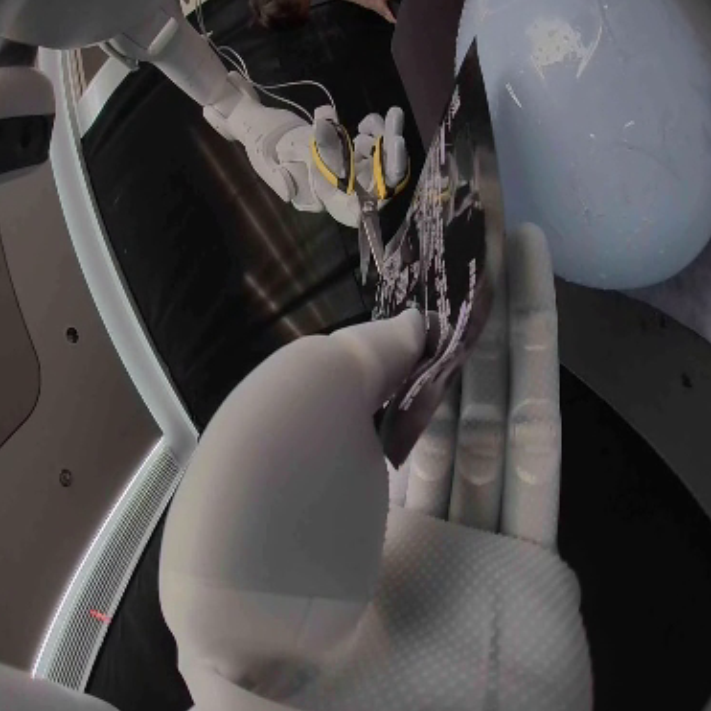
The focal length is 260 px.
Operator: Not the pixel distance, the real one: how far is point <330, 250> from point <219, 229>?
Robot: 56.6 centimeters
Operator: For the log: distance between point <324, 294> and point <140, 309>?
Robot: 107.9 centimeters
Operator: Can you estimate how far point <298, 250> is from point <129, 366>?
Robot: 103.4 centimeters
Operator: Would point <298, 250> be more than 80 centimeters from the camera in this shot?
Robot: yes
